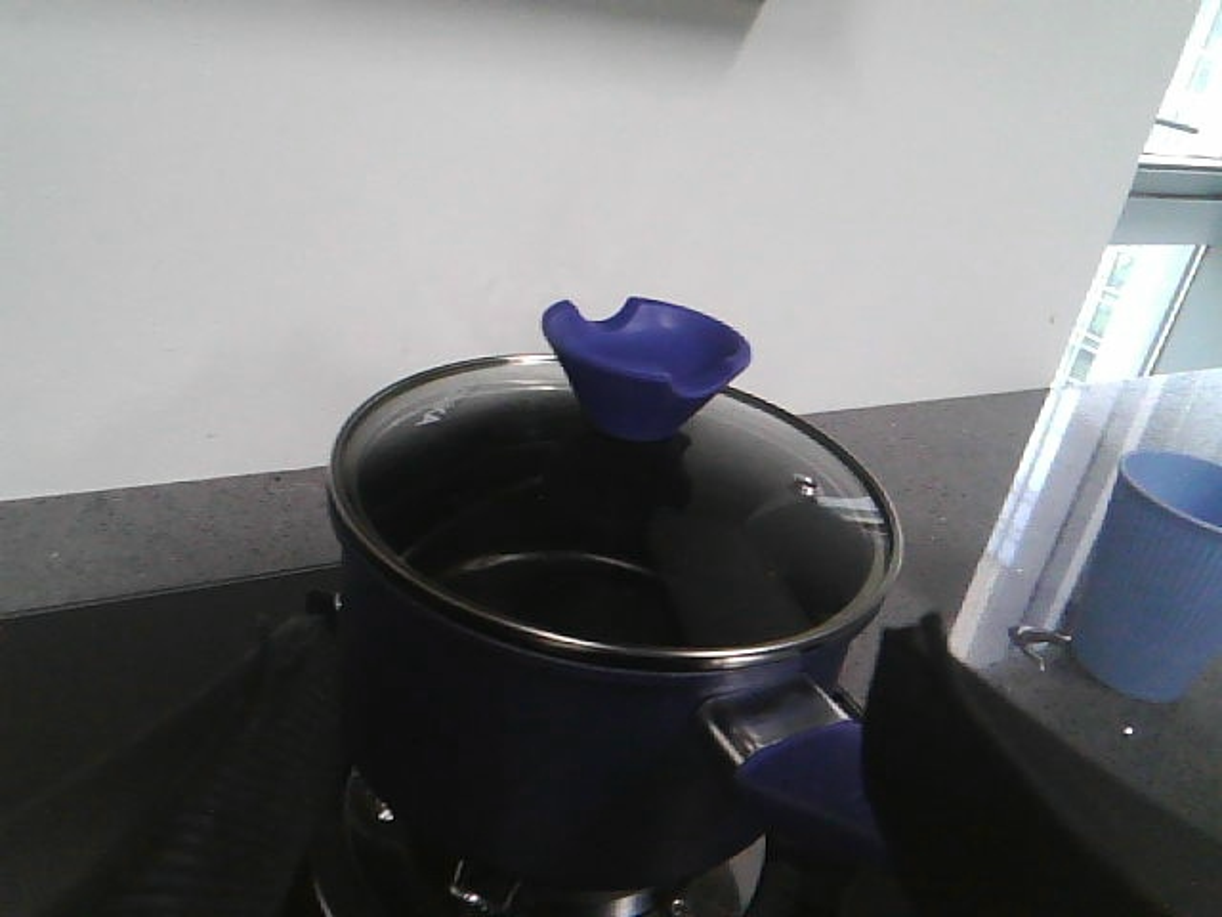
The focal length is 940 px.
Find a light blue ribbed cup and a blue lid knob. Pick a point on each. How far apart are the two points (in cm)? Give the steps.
Light blue ribbed cup: pixel (1148, 619), depth ≈ 45.5 cm
Blue lid knob: pixel (604, 354), depth ≈ 26.3 cm
Offset in the image plane ≈ 28.3 cm
Depth offset = 45.5 - 26.3 = 19.2 cm
Straight-line distance = √(offset in the image plane² + depth offset²) = √(28.3² + 19.2²) = 34.2 cm
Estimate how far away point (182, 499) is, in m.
0.490
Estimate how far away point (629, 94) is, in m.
0.513
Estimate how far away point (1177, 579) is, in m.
0.437
